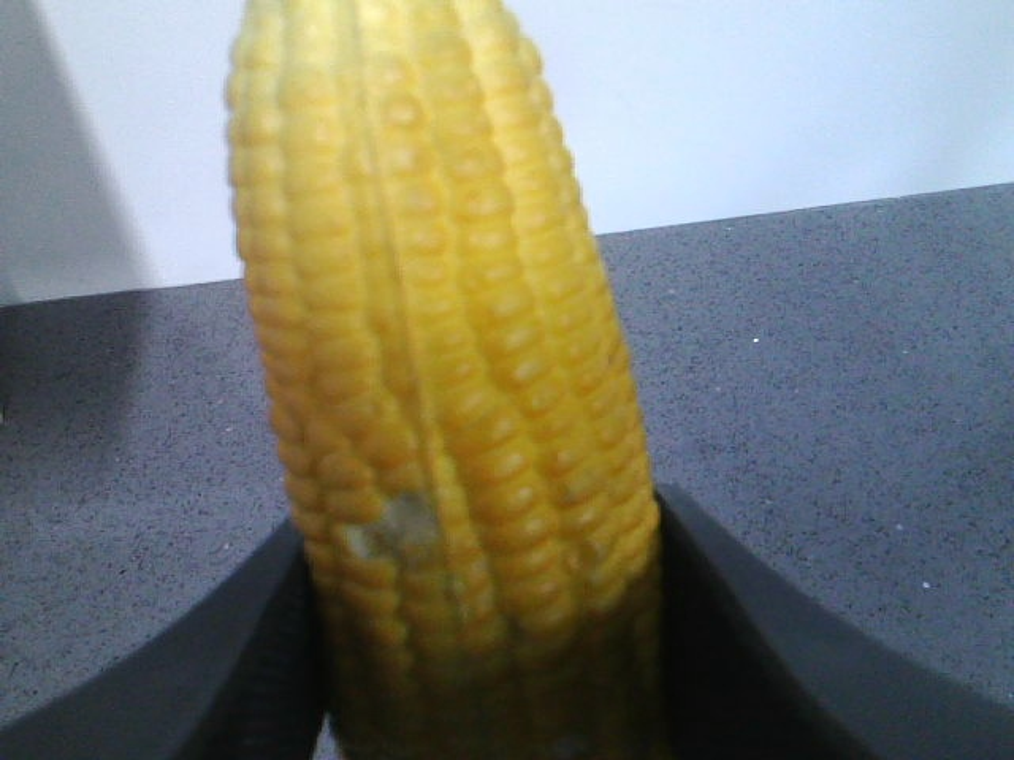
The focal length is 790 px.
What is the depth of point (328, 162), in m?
0.084
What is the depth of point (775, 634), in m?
0.078
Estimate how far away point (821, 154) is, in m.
0.567
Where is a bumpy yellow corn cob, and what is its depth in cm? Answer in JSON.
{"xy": [444, 396], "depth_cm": 8.7}
